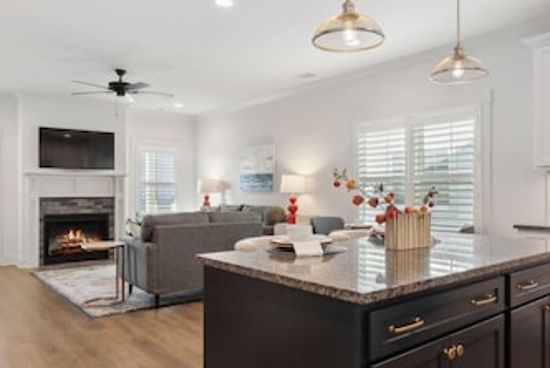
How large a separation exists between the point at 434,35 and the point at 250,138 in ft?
14.0

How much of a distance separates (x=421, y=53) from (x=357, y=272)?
14.3 feet

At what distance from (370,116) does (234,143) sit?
136 inches

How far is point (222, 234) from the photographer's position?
550 centimetres

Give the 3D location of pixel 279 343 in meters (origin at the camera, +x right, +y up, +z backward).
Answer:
(0.02, -0.58, -1.71)

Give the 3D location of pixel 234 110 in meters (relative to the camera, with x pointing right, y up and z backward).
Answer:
(-0.71, 1.34, -8.99)

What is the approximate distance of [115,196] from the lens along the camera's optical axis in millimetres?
8898

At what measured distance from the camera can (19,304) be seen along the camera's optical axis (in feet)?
17.9

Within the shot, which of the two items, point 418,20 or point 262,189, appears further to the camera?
point 262,189

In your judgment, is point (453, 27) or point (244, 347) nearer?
point (244, 347)

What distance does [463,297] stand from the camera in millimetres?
1750

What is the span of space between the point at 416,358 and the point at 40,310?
15.3 feet

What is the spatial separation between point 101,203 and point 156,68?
3310 millimetres

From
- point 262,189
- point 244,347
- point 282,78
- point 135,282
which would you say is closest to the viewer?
point 244,347

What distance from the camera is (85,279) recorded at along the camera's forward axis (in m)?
6.79

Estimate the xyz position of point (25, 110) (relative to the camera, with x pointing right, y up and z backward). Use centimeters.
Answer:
(-397, 117, -820)

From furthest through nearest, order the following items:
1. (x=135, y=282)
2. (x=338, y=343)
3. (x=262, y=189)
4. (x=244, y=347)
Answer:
(x=262, y=189) → (x=135, y=282) → (x=244, y=347) → (x=338, y=343)

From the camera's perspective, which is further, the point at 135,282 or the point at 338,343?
the point at 135,282

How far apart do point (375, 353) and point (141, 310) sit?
405 cm

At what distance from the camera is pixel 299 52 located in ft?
18.3

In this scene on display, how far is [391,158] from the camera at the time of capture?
228 inches

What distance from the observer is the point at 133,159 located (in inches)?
374

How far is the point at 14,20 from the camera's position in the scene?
15.8 feet
